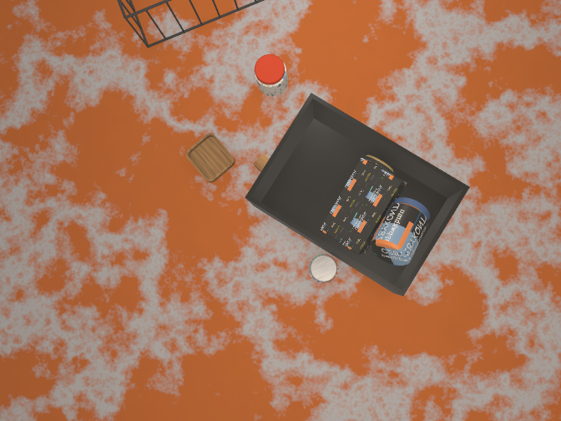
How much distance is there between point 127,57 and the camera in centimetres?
151.1

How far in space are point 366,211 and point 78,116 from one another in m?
0.74

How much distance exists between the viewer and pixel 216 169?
4.803ft

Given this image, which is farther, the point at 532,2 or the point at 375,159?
the point at 532,2

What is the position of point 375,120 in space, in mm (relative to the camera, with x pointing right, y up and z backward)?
(223, 211, -1452)

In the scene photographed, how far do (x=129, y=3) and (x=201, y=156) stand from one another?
0.40 m

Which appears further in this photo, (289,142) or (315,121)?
(315,121)

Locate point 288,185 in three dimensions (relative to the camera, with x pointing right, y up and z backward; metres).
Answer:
(0.019, 0.060, -1.448)

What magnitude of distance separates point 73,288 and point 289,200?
0.55m

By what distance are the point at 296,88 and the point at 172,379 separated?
73.8cm

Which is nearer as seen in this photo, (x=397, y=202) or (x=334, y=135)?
(x=397, y=202)

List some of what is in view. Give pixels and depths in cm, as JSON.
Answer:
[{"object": "jar", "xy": [401, 231], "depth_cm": 120.7}, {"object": "tray", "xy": [210, 157], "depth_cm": 146.8}, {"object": "box", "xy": [362, 205], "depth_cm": 127.3}]

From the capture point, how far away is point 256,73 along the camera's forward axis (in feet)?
4.53

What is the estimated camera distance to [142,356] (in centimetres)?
143.5

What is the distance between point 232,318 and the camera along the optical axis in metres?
1.43

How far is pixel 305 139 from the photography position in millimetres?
1456

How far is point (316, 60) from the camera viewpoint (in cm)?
147.6

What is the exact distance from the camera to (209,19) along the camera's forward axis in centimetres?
150.6
